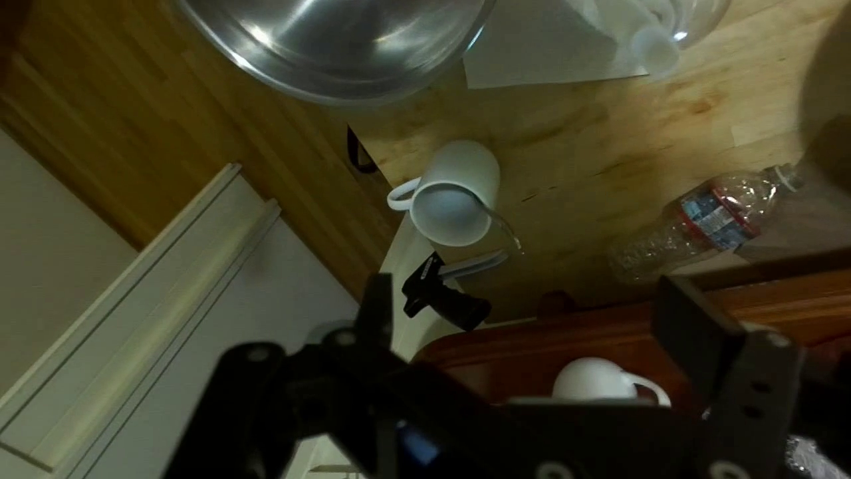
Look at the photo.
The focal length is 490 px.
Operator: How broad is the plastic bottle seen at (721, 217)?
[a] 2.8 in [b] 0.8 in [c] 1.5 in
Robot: [a] 2.8 in
